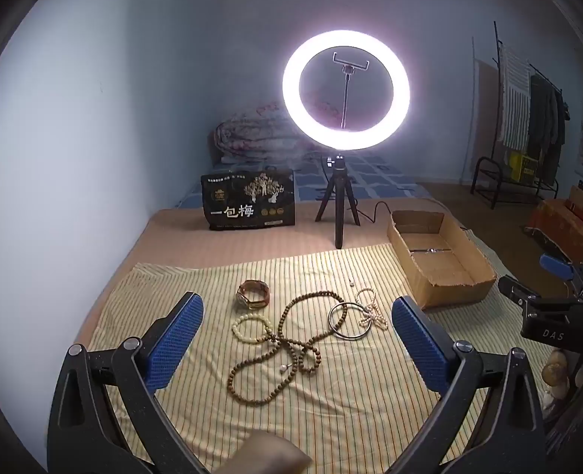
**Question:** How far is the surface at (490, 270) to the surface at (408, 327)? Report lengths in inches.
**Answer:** Around 15.9 in.

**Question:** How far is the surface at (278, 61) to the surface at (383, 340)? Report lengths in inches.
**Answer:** Around 61.5 in.

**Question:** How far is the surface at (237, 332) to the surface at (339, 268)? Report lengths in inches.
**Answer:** Around 9.2 in.

